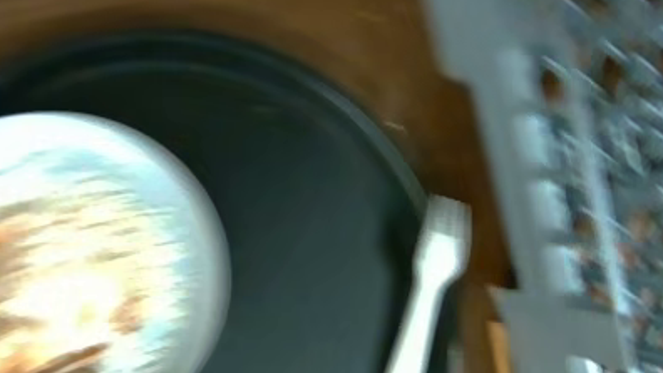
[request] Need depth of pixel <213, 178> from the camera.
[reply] 338 millimeters
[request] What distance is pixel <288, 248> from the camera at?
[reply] 350 millimeters
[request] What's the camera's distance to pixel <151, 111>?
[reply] 329 millimeters
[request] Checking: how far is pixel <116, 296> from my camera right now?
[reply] 303 millimeters
